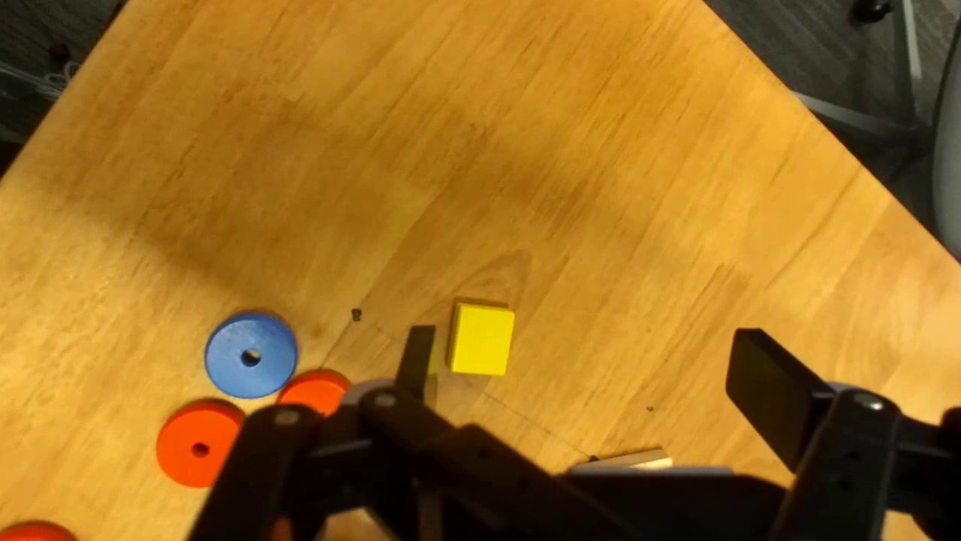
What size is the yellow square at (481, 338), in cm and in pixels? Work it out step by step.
Physical size ≈ 3.4 cm
Edge pixels: (477, 373), (485, 306)
Size in the image = √((485 − 477)² + (373 − 306)²) = 67 px
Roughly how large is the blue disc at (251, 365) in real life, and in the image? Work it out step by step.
Physical size ≈ 3.8 cm
Edge pixels: (251, 312), (251, 398)
Size in the image = 398 − 312 = 86 px
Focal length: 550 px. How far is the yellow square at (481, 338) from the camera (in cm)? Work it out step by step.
Distance from the camera = focal length × physical size / size in the image = 550 × 3.4 / 67 = 27.9 cm
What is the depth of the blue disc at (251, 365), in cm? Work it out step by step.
Distance from the camera = focal length × physical size / size in the image = 550 × 3.8 / 86 = 24.3 cm
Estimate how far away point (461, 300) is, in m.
0.273
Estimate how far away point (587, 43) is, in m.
0.271
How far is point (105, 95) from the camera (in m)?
0.221
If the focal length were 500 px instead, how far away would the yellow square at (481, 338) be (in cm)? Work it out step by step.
Distance from the camera = focal length × physical size / size in the image = 500 × 3.4 / 67 = 25.4 cm
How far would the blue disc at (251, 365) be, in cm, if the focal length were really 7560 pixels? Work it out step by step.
Distance from the camera = focal length × physical size / size in the image = 7560 × 3.8 / 86 = 334.0 cm
